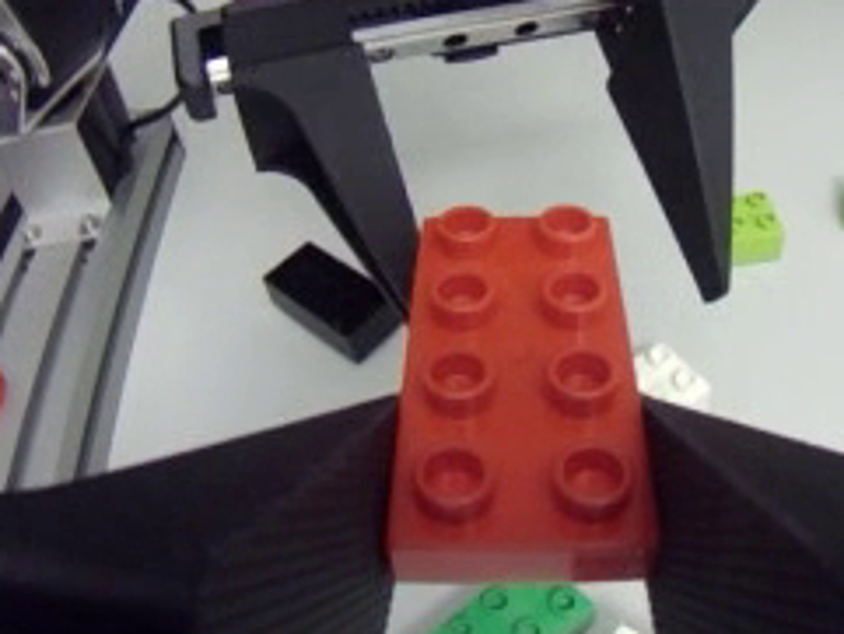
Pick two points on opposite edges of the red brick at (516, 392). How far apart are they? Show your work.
Real span ~ 3.1 cm
Endpoints: (400, 392), (639, 392)
Span in pixels = 639 - 400 = 239 px
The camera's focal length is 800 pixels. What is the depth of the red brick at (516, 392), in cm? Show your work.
Depth = focal length * real span / span in pixels = 800 * 3.1 / 239 = 10.4 cm
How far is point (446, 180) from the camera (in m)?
0.447
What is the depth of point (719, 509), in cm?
6.5
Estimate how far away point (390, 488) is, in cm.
8.8
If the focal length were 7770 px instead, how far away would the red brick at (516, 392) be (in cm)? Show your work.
Depth = focal length * real span / span in pixels = 7770 * 3.1 / 239 = 100.8 cm
